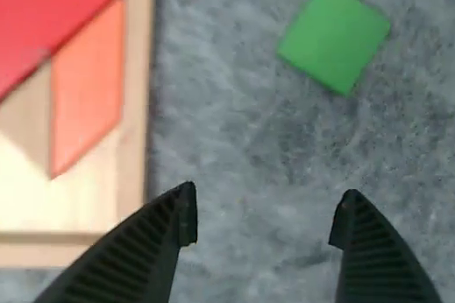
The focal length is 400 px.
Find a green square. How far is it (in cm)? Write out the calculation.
Location: (333, 38)
Edges: (310, 74), (358, 0)
Span in the image = √((358 - 310)² + (74 - 0)²) = 88 px
Physical span ≈ 3.6 cm
Distance = focal length · physical span / span in the image = 400 · 3.6 / 88 = 16.4 cm
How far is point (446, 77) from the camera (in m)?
0.18
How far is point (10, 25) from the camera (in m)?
0.15
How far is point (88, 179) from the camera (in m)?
0.17
